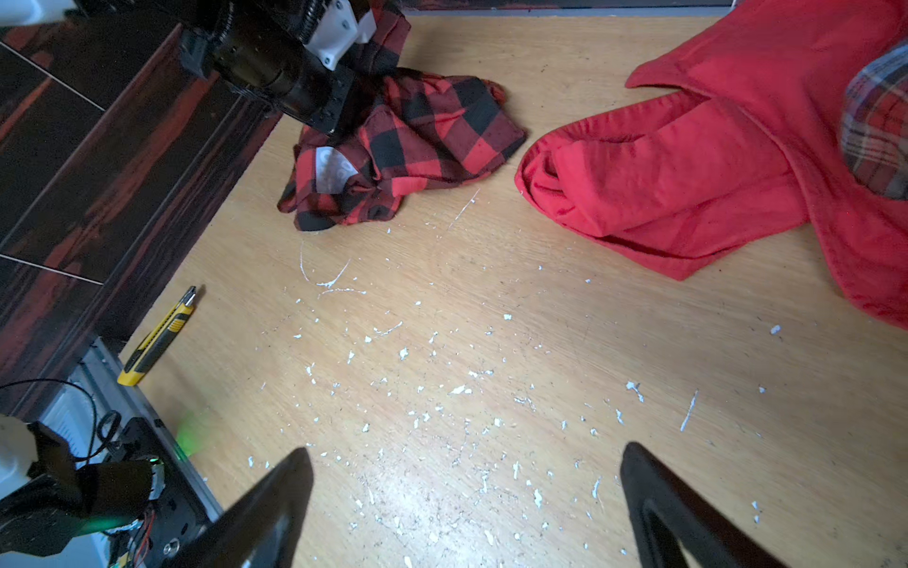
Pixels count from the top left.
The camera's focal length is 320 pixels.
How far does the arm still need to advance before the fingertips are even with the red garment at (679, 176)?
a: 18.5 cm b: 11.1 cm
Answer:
a
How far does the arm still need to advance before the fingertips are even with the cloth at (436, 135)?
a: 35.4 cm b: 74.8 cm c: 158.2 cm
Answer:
a
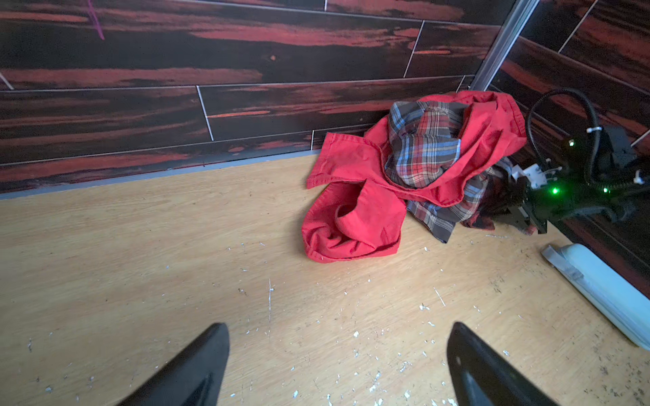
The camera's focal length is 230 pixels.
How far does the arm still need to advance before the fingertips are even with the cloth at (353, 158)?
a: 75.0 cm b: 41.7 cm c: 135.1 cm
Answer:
b
